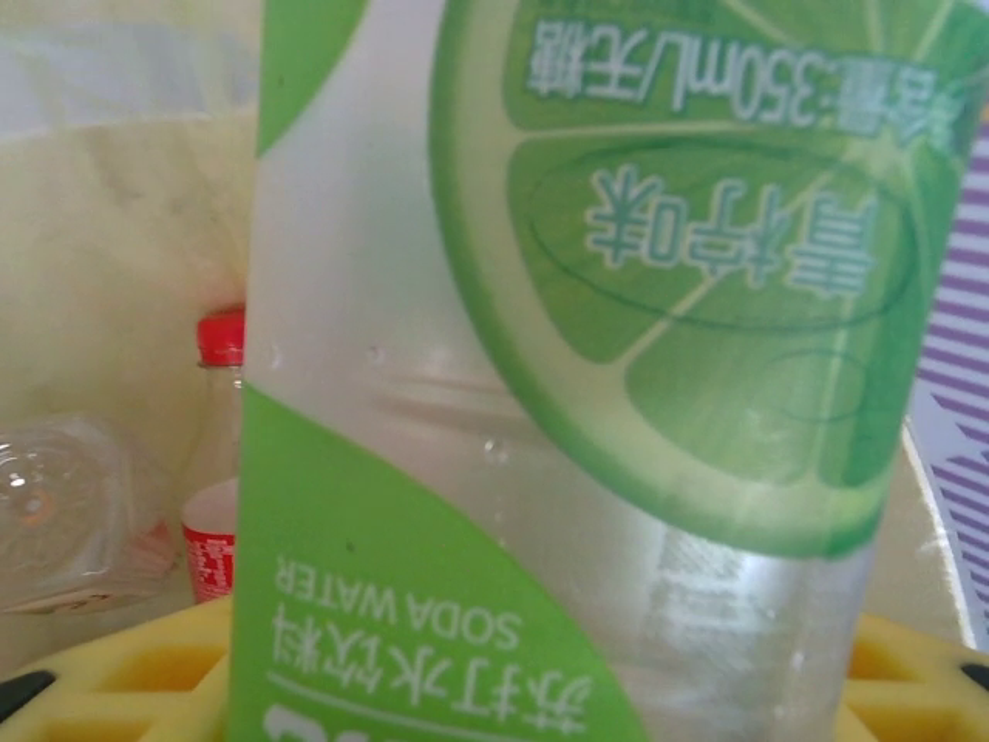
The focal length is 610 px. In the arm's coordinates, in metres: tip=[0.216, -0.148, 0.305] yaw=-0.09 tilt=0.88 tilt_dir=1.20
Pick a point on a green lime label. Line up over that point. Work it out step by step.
Green lime label: at (617, 387)
Spot straight below the gripper: (497, 602)
Error right in the image ~ -0.006 m, ignoring height (the point only appears right of the landing spot because of the viewpoint)
Error up in the image ~ 0.015 m
Image right, in the arm's axes = (cos(yaw), sin(yaw)) = (cos(-0.09), sin(-0.09)) = (0.996, -0.090)
Image up, in the arm's axes = (-sin(yaw), cos(yaw)) = (0.090, 0.996)
Move = error right * image right + error up * image up = -0.006 * (0.996, -0.090) + 0.015 * (0.090, 0.996) = (-0.005, 0.015) m
Target = tip + move = (0.216, -0.148) + (-0.005, 0.015) = (0.211, -0.133) m
Distance to move = sqrt((-0.005)**2 + 0.015**2) = 0.016 m
Already lined up (within 0.02 m)? 0.016 < 0.02, so yes
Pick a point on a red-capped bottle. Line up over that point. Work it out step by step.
Red-capped bottle: at (218, 343)
Spot straight below the gripper: (497, 602)
Error right in the image ~ -0.065 m
Error up in the image ~ 0.096 m
Image right, in the arm's axes = (cos(yaw), sin(yaw)) = (cos(-0.09), sin(-0.09)) = (0.996, -0.090)
Image up, in the arm's axes = (-sin(yaw), cos(yaw)) = (0.090, 0.996)
Move = error right * image right + error up * image up = -0.065 * (0.996, -0.090) + 0.096 * (0.090, 0.996) = (-0.056, 0.101) m
Target = tip + move = (0.216, -0.148) + (-0.056, 0.101) = (0.160, -0.047) m
Distance to move = sqrt((-0.056)**2 + 0.101**2) = 0.115 m
Already lined up (within 0.02 m)? 0.115 >= 0.02, so no
